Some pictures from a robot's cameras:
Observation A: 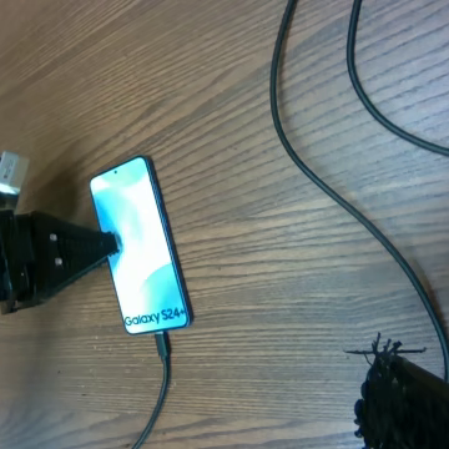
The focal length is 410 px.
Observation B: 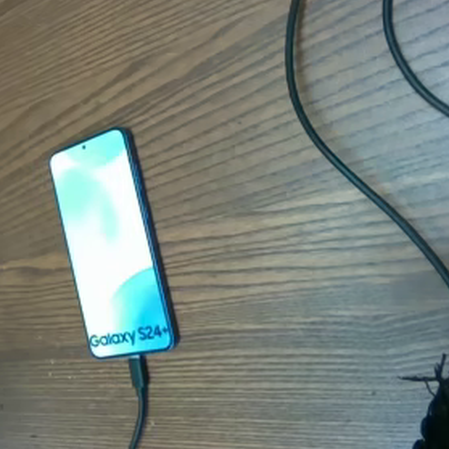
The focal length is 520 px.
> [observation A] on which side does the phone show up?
left
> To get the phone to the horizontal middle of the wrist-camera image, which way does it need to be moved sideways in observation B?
right
